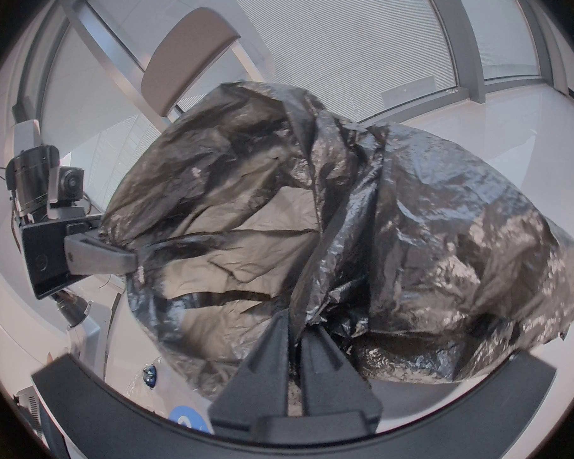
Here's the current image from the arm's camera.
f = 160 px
How far off is the spot at pixel 416,94 from whoever took this picture in meters? Answer: 0.536 meters
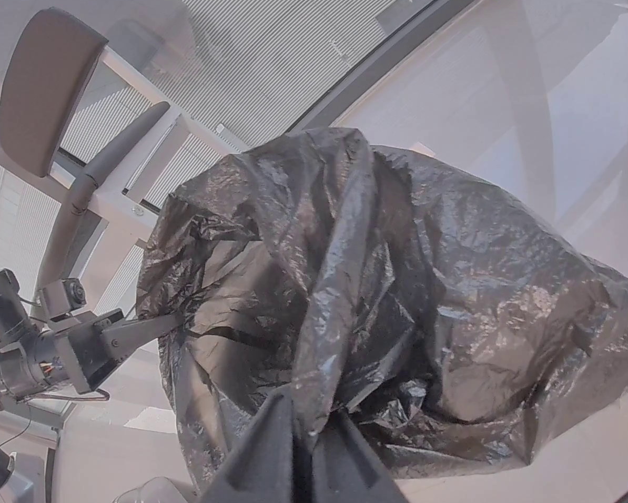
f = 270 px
How far off is the spot at pixel 431,39 from whoever took this picture in meters? Answer: 0.705 meters
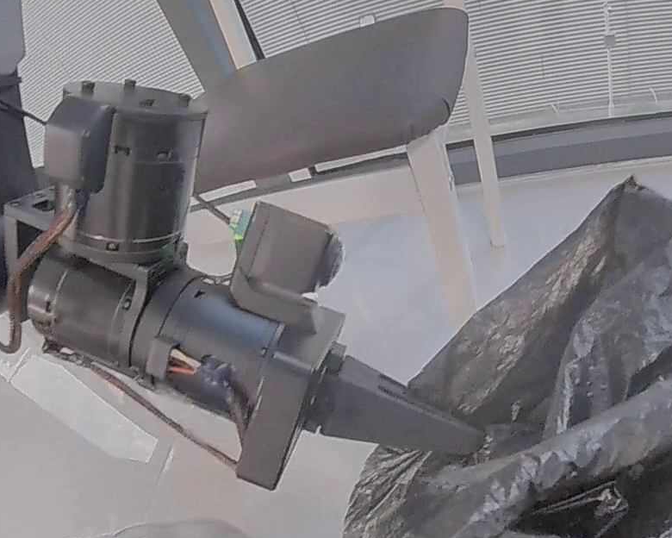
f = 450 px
How far off is the spot at pixel 370,351 from whoever took this picture in meters? Answer: 0.716 meters
